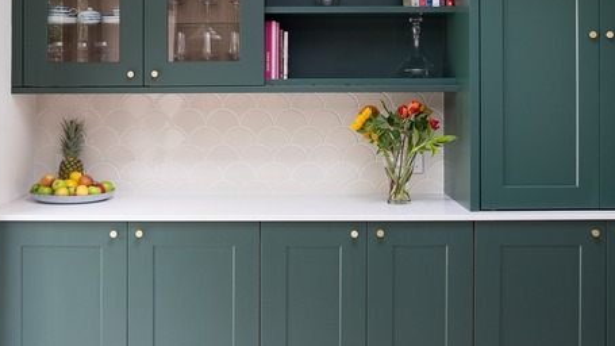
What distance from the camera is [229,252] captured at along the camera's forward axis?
281 cm

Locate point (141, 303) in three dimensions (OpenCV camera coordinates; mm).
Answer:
(-623, 488, 2819)

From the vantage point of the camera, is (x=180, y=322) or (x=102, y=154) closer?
(x=180, y=322)

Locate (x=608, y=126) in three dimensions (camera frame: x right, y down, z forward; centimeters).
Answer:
(115, -18, 285)

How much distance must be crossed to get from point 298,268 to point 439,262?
531 millimetres

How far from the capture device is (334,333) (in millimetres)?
2820

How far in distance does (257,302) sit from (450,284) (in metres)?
0.73

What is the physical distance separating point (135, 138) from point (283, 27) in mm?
836

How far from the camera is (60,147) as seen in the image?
3388mm

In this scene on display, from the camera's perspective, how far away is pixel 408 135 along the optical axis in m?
3.11

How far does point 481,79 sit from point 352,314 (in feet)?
3.34

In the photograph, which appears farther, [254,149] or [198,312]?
[254,149]

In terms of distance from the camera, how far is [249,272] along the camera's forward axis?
281cm

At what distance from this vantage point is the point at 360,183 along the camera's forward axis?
3398 mm

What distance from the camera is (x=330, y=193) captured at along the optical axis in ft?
11.1

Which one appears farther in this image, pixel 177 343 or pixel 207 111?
pixel 207 111

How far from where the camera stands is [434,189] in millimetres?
3401

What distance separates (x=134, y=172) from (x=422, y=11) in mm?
1466

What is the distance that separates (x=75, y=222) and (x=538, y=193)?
1.76 meters

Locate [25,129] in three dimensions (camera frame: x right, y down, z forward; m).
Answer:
(-1.22, -0.19, 3.24)

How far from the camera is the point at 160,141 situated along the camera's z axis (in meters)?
3.40
